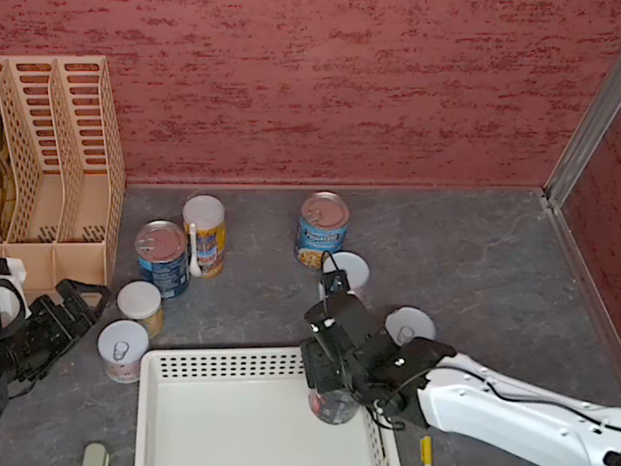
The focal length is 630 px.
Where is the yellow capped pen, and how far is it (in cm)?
(428, 442), 89.9 cm
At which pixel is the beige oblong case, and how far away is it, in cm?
(96, 459), 85.7 cm
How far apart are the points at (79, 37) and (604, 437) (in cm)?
89.1
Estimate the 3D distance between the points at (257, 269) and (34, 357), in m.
0.498
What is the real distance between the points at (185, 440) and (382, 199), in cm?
60.8
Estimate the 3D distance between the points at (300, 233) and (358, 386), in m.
0.434
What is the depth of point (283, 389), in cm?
95.4
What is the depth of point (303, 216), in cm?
105.2
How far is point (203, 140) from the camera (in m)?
1.183
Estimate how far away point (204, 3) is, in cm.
96.8
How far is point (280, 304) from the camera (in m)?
1.064
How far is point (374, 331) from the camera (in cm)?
68.2
